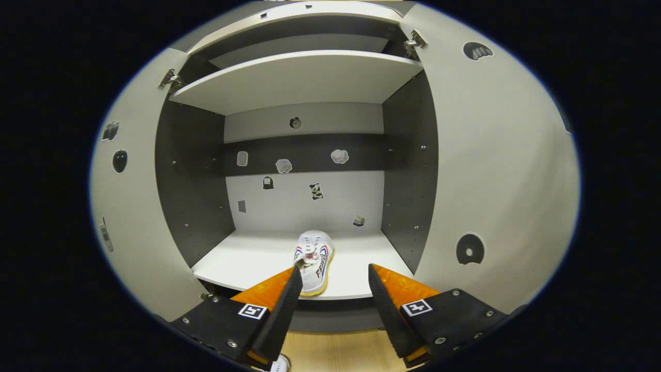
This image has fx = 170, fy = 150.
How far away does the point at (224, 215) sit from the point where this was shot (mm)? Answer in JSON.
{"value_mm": 444}
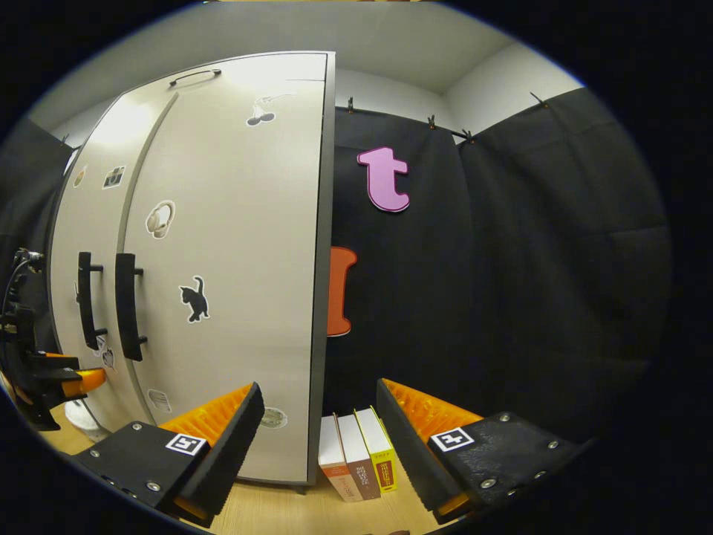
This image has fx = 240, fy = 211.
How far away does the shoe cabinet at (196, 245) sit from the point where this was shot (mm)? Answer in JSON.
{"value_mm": 219}
